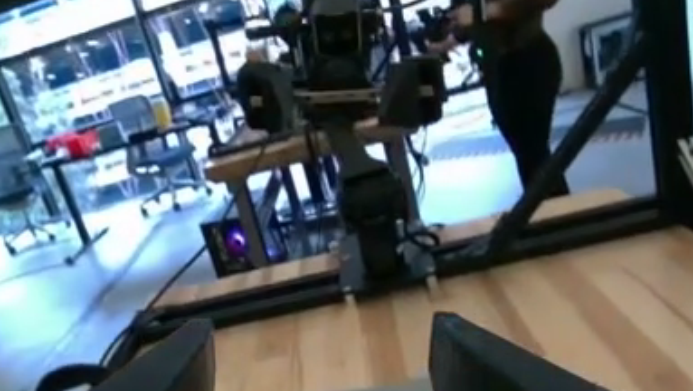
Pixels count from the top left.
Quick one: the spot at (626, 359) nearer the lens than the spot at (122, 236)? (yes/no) yes
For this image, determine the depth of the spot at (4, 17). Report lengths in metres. 4.03
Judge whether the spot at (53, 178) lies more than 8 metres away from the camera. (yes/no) no
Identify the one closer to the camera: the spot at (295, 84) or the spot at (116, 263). spot at (295, 84)
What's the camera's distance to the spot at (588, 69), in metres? 4.04
